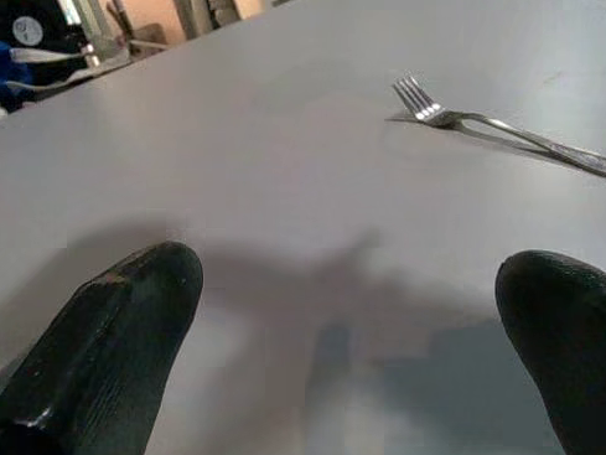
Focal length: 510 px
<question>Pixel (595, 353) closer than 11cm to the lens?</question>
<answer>Yes</answer>
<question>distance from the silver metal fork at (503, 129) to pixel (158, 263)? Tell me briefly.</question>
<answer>About 31.6cm apart.</answer>
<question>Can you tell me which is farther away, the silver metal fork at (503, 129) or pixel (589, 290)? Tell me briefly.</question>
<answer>The silver metal fork at (503, 129) is more distant.</answer>
